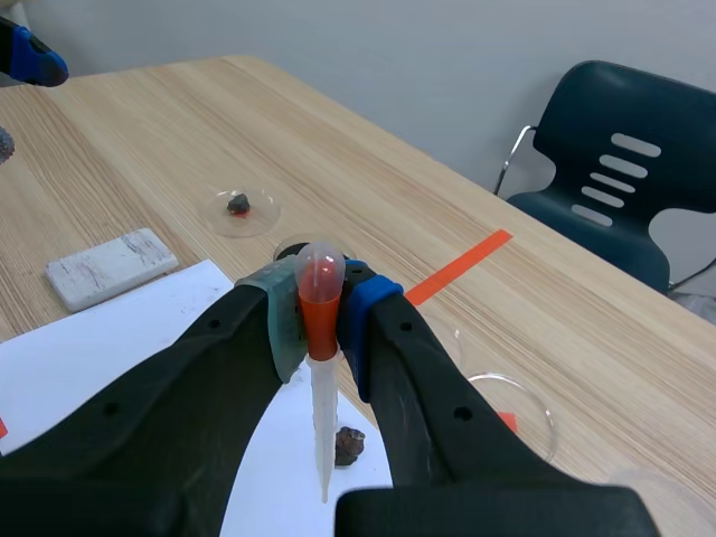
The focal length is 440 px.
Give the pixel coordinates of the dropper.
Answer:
[321, 413]

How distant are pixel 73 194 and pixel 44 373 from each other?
0.245m

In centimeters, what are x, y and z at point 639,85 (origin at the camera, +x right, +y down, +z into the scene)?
(61.7, -40.6, 97.1)

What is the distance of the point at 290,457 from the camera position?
0.320 meters

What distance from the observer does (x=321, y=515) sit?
0.967 ft

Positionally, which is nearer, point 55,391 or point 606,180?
point 55,391

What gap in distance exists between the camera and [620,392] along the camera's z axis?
0.409 m

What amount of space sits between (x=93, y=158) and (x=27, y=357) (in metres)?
0.305

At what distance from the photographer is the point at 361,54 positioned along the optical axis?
43.52 inches

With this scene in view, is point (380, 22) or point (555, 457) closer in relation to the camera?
point (555, 457)

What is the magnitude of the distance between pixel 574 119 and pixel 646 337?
738 millimetres

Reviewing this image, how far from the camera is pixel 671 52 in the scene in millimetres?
999

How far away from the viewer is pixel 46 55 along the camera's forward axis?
0.254 metres

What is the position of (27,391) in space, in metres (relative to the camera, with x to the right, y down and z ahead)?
(-0.254, 0.094, 0.324)

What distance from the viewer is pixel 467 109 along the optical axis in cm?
117.7

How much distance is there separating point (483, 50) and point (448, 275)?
81.6 centimetres

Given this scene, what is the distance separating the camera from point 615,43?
3.310 feet
